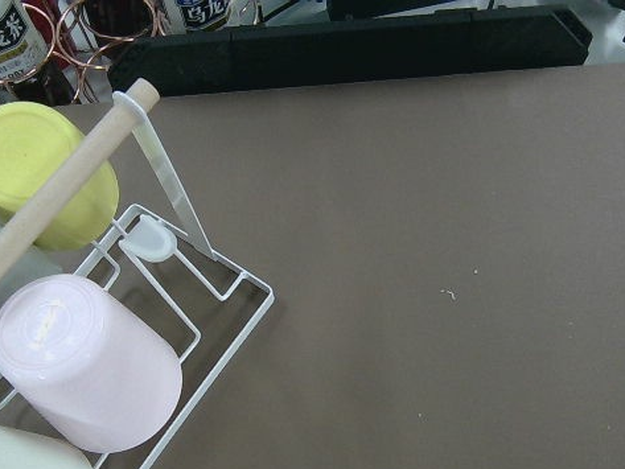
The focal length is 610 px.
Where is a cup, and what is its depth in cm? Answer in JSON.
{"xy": [72, 349], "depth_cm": 26.9}
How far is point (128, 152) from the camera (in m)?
0.491
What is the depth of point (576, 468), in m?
0.401
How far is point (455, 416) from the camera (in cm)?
41.4
